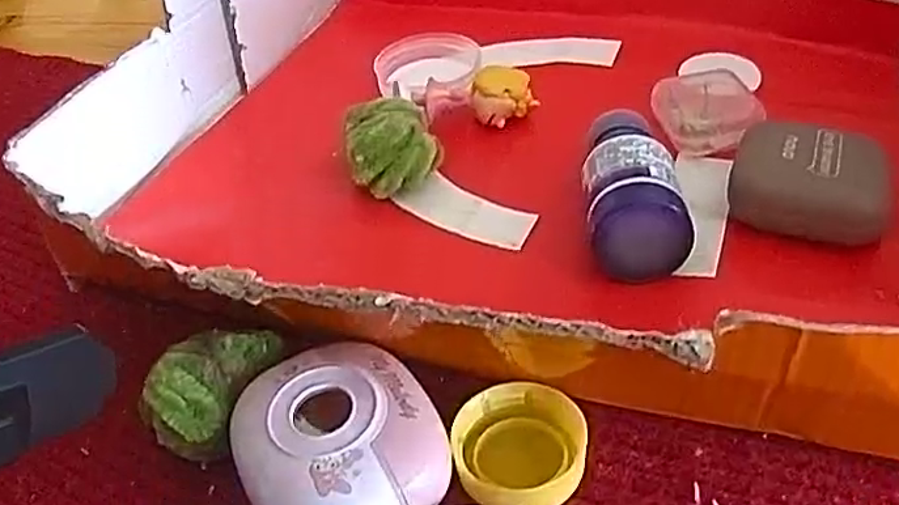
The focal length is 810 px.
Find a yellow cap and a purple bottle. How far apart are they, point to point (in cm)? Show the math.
Yellow cap: at (522, 444), depth ≈ 18.3 cm
Purple bottle: at (634, 195), depth ≈ 20.3 cm
Difference across the image ≈ 6.6 cm
Depth difference = 20.3 − 18.3 = 2.0 cm
Total distance = √(difference across the image² + depth difference²) = √(6.6² + 2.0²) = 6.9 cm
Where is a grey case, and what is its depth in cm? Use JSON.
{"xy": [814, 182], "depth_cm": 21.5}
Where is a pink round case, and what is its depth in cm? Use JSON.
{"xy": [339, 444], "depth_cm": 16.2}
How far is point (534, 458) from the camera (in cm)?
18.1
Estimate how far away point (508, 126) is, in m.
0.28
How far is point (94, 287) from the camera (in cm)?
23.5
